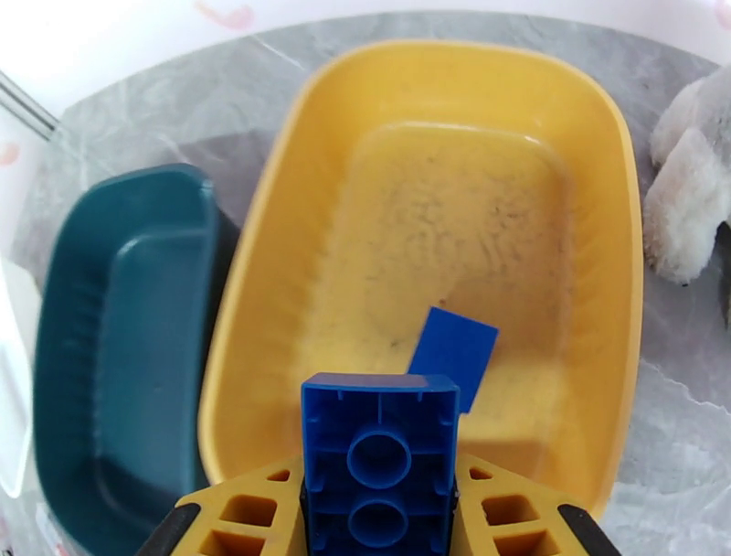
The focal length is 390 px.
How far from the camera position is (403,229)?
0.210 metres

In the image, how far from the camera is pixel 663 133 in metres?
0.171

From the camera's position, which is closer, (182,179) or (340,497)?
(340,497)

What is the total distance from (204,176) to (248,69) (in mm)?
177

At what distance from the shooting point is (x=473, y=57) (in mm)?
167

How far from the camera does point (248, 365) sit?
16.2 centimetres

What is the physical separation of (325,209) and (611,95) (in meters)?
0.220

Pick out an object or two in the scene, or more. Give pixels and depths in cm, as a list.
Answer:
- yellow tray (274,228): 16.9 cm
- blue brick (380,453): 7.0 cm

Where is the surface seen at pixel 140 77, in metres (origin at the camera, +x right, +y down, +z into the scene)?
(-0.275, -0.239, 0.336)

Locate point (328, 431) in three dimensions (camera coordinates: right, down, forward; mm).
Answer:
(-9, 29, 70)

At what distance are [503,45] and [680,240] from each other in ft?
0.629

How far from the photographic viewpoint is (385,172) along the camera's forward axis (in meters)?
0.221

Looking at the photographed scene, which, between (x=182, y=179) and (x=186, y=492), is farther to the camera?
(x=182, y=179)

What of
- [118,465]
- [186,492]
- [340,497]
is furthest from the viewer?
[118,465]

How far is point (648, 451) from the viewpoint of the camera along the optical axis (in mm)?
152

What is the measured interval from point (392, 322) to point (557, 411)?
3.82 inches

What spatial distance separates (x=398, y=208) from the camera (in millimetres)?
214

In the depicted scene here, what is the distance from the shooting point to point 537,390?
174mm
